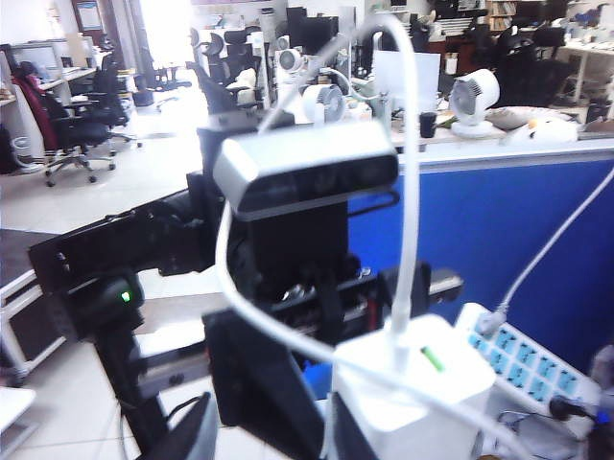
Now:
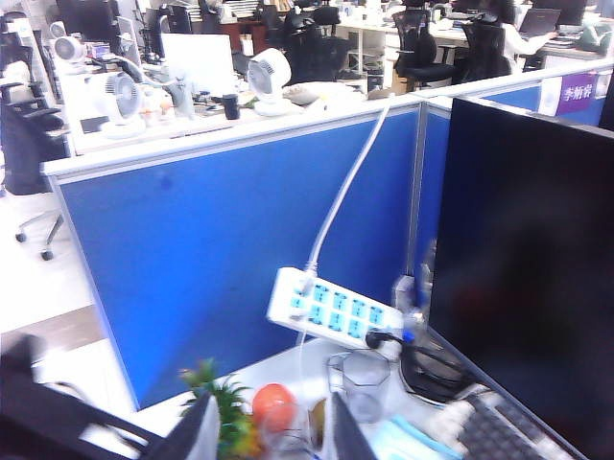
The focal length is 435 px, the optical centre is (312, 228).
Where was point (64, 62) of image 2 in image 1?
[284, 72]
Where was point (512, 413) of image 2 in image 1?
out of view
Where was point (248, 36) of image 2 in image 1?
[454, 55]
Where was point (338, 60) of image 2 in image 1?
[553, 85]
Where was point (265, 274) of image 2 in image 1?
[448, 305]
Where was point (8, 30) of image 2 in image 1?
[246, 41]
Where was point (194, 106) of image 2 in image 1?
[391, 121]
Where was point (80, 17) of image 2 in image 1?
[303, 32]
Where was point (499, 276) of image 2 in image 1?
out of view
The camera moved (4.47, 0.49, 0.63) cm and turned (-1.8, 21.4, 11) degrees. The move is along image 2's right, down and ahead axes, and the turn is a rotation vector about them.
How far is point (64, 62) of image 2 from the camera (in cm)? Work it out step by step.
In image 1: (284, 72)
Lens distortion: small
Without the rotation = (284, 72) rotated by (1.8, -21.4, -11) degrees = (71, 63)
Parallax in x = 71 − 64 = 7 px, too small to triangulate
Estimated depth ≈ 309.4 cm
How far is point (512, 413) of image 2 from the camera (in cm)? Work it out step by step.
In image 1: out of view, so can't triangulate
Estimated depth ≈ 68.9 cm
